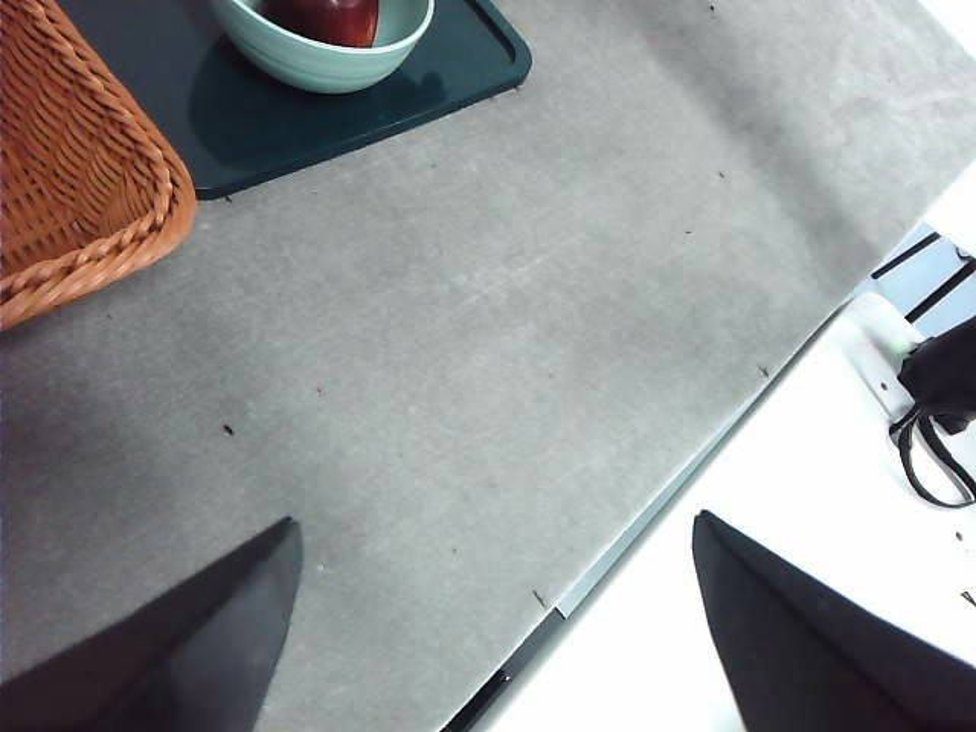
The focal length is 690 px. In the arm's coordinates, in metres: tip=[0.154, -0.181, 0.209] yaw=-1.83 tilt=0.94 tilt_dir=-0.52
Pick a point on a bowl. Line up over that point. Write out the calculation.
Bowl: pixel (330, 63)
Spot straight below the gripper: (340, 673)
Gap right in the image: about -0.047 m
Gap up in the image: about 0.266 m
Image right, in the arm's axes = (cos(yaw), sin(yaw)) = (cos(-1.83), sin(-1.83)) = (-0.256, -0.967)
Image up, in the arm's axes = (-sin(yaw), cos(yaw)) = (0.967, -0.256)
Move = gap right * image right + gap up * image up = -0.047 * (-0.256, -0.967) + 0.266 * (0.967, -0.256) = (0.269, -0.023) m
Target = tip + move = (0.154, -0.181) + (0.269, -0.023) = (0.423, -0.204) m
Length of the move = sqrt(0.269^2 + (-0.023)^2) = 0.270 m
Lined up already (within 0.02 m)? 0.270 >= 0.02, so no
